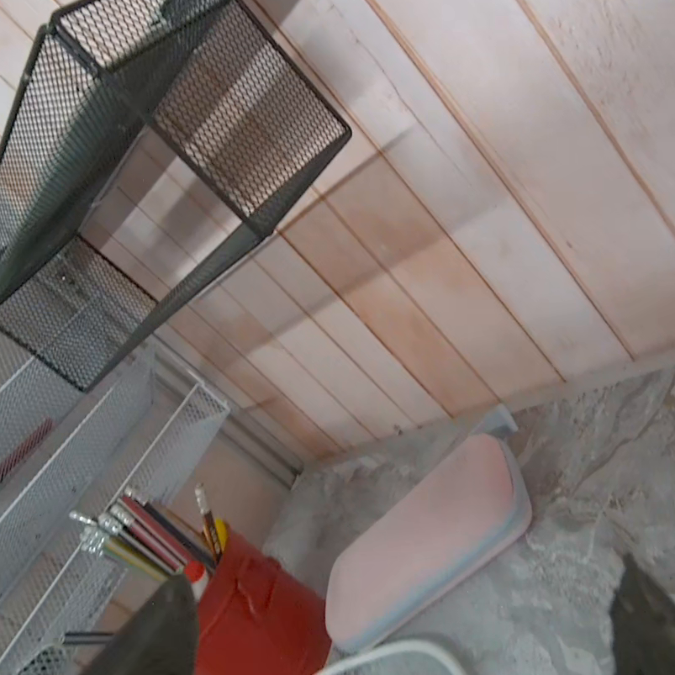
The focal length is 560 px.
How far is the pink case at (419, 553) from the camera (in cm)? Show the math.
Physical size ≈ 17.7 cm
Opposite edges: (329, 633), (517, 466)
Apparent size = √((517 − 329)² + (633 − 466)²) = 251 px
Distance = focal length × physical size / apparent size = 560 × 17.7 / 251 = 39.5 cm
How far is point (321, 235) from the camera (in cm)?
49.7
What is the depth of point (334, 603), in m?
0.42
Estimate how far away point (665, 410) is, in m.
0.37
